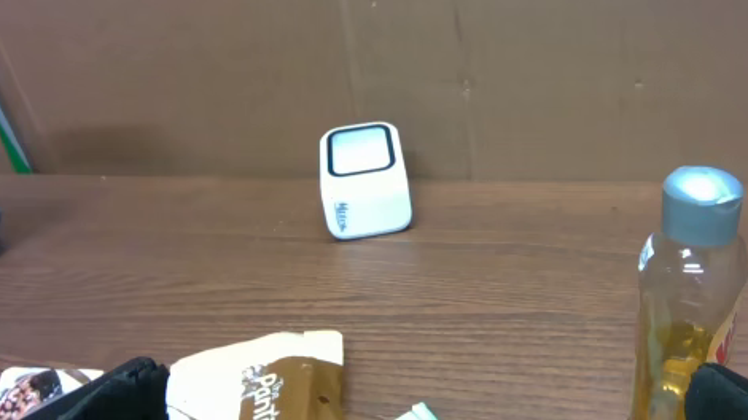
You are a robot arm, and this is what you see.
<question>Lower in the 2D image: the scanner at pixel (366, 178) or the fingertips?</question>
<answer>The fingertips.</answer>
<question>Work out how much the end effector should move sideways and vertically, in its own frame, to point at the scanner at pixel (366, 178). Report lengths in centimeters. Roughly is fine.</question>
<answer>Left: 8 centimeters / down: 13 centimeters.</answer>
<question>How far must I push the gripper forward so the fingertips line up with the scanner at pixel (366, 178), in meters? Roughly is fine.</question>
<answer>0.42 meters.</answer>
